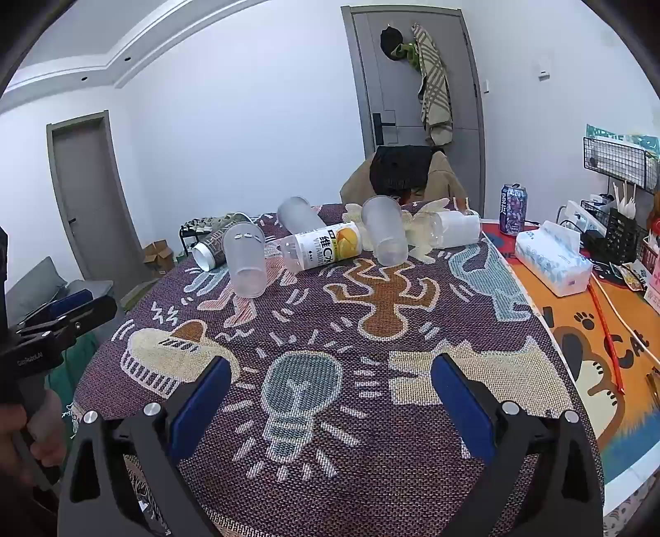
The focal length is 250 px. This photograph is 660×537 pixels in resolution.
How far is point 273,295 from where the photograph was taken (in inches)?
15.23

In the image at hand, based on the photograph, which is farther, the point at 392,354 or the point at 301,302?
the point at 301,302

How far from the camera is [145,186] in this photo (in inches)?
79.60

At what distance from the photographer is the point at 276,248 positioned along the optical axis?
547 millimetres

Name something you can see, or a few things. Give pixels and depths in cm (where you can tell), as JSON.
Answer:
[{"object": "tabletop", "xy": [412, 474], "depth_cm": 14.3}, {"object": "small clear bottle", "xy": [453, 229]}, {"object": "upright drink can", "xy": [512, 203], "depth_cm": 42.7}, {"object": "labelled vitamin bottle", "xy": [325, 245], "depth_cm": 41.0}, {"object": "dark patterned cup", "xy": [210, 245], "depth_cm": 47.5}, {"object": "woven purple cloth", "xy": [330, 330], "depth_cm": 30.0}]

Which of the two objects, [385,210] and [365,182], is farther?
[365,182]

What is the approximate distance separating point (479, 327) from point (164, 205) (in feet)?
9.121

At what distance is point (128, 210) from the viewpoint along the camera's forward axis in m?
2.143

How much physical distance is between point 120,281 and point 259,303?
2.801m

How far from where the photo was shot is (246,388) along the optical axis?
23.8 cm

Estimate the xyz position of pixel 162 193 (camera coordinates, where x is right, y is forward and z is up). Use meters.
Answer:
(-1.698, 2.051, 0.904)

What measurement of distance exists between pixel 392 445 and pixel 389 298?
0.665 ft

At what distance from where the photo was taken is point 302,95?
1467 mm

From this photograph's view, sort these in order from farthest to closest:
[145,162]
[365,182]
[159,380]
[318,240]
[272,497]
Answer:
1. [145,162]
2. [365,182]
3. [318,240]
4. [159,380]
5. [272,497]

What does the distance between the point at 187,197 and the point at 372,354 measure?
2.437 meters

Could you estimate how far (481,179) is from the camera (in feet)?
5.019

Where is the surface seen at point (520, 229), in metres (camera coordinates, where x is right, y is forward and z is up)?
(0.430, 0.445, 0.122)

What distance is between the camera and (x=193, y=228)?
6.492 feet
